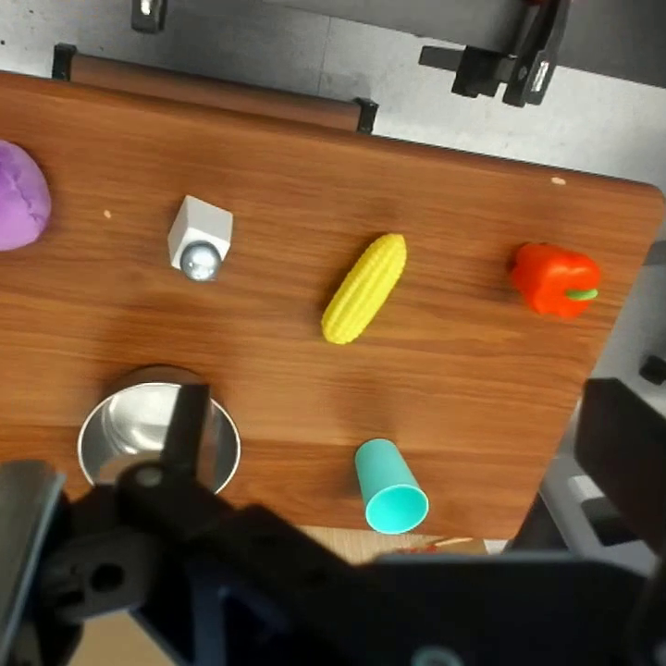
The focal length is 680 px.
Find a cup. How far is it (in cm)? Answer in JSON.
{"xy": [394, 498], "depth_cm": 55.5}
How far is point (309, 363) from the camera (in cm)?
54.5
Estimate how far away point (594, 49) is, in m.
0.489
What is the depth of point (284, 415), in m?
0.568
